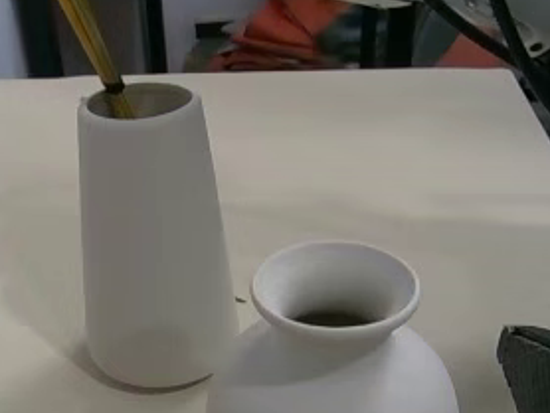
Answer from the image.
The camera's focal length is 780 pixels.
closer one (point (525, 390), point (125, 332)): point (525, 390)
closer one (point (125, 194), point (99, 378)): point (125, 194)
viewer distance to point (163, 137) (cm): 32.2
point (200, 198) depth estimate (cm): 34.4
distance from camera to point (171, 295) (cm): 35.1
